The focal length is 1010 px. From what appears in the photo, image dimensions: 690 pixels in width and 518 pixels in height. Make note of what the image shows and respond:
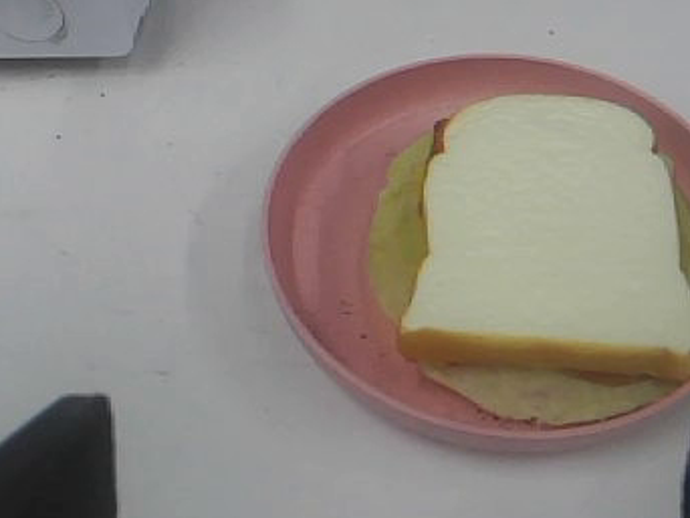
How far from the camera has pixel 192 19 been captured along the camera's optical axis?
0.561 meters

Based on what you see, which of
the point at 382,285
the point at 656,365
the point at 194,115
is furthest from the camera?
the point at 194,115

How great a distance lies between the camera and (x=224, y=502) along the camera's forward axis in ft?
1.235

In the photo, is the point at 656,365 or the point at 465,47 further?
the point at 465,47

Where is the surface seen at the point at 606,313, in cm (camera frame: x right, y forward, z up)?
(9.6, 36.8, -2.0)

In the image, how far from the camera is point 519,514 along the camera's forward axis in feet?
1.199

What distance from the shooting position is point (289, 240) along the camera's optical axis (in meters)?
0.441

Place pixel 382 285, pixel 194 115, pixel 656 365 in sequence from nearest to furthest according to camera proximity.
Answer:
pixel 656 365 → pixel 382 285 → pixel 194 115

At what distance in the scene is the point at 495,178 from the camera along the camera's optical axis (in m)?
0.410

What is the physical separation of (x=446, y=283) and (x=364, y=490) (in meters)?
0.082

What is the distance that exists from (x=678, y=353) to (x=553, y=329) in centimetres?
4.5

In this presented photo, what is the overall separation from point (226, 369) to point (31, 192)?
5.62 inches

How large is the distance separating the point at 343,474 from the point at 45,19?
0.273 m

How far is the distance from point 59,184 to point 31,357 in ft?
0.321

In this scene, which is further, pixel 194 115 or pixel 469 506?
pixel 194 115

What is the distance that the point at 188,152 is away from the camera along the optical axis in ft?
1.619

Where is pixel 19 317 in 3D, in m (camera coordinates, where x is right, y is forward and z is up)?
(-0.136, 0.436, -0.024)

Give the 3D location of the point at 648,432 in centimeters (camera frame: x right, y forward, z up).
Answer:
(11.6, 38.3, -6.6)

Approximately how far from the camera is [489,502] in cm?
36.9

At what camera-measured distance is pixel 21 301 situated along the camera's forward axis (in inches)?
17.37

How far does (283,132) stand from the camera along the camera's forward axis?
499 millimetres

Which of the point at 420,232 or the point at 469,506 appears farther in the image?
the point at 420,232

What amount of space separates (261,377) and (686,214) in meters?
0.196
